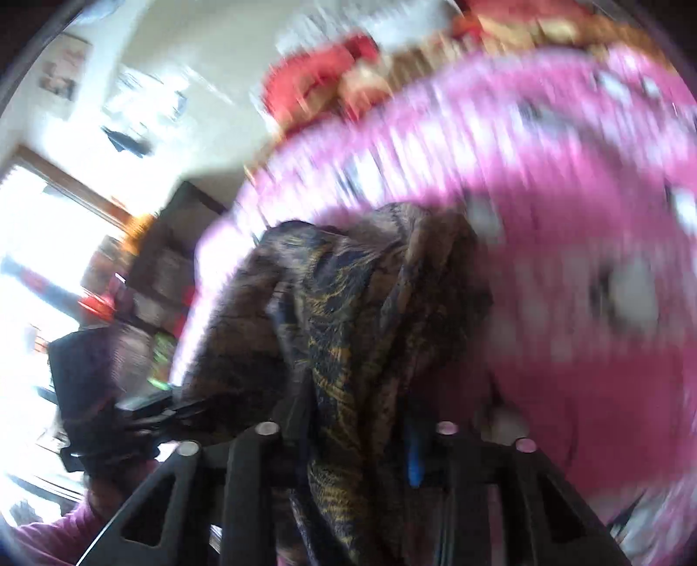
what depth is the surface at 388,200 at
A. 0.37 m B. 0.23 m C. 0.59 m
B
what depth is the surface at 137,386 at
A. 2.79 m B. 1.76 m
B
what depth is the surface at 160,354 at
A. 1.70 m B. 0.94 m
A
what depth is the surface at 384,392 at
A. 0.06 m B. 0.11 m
B
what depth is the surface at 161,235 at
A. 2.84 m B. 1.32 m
B
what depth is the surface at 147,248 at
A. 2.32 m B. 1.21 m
B
